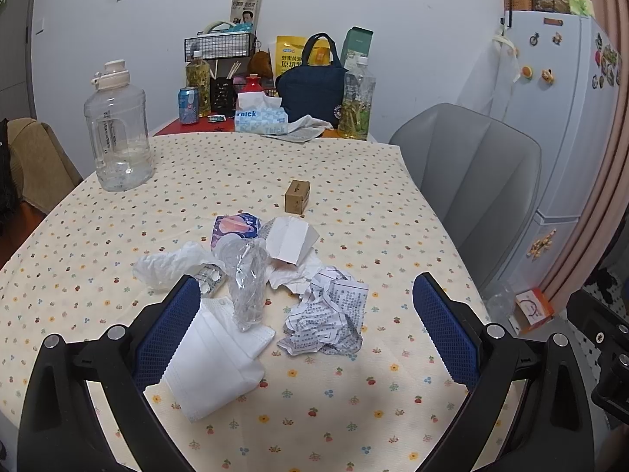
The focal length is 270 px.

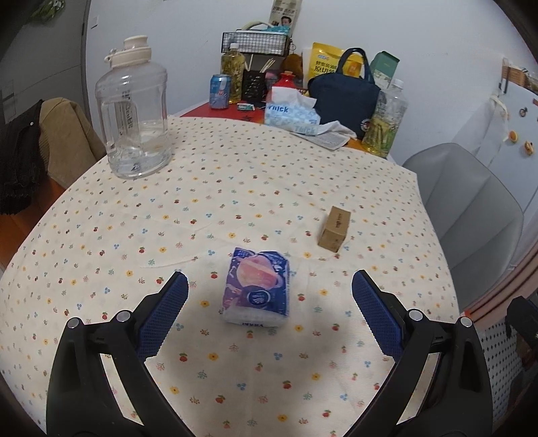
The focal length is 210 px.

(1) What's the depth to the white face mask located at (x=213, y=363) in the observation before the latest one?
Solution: 17.1 cm.
